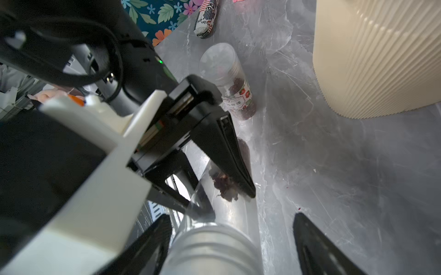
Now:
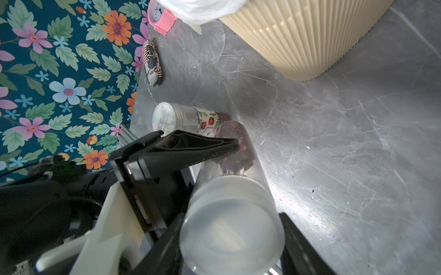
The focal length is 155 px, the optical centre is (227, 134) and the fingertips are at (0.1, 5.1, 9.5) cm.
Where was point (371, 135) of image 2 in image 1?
[373, 189]
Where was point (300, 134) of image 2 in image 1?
[313, 155]
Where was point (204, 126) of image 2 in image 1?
[242, 93]
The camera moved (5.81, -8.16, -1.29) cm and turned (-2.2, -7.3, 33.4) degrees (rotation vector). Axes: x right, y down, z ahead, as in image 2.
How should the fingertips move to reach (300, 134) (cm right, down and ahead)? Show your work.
Same point in image 1: (313, 155)
Lens distortion: small
With the camera's turn undone = (313, 155) rotated by (2.2, 7.3, -33.4) degrees = (335, 90)
Parallax in y = 90 - 134 = -44 px
Pixels from centre = 90 - 134 = -44 px
Depth = (focal length * move down - pixels from centre * move ahead) / parallax = (155 * (-8.16) - (-44) * (-1.29)) / (-44) = (-1264.8 - 56.76) / (-44) = -1321.56 / (-44) = 30.0 cm
Right of the camera = (x - centre x) * depth / focal length = (300 - 227) * 30.0 / 155 = 14.1 cm
Down from the camera = (y - centre y) * depth / focal length = (134 - 134) * 30.0 / 155 = 0.0 cm
From the fingertips = (right, down, depth) - fingertips = (14.1, 0.0, 30.0) - (0.1, 5.1, 9.5) = (14.0, -5.1, 20.5) cm
Between the fingers? no
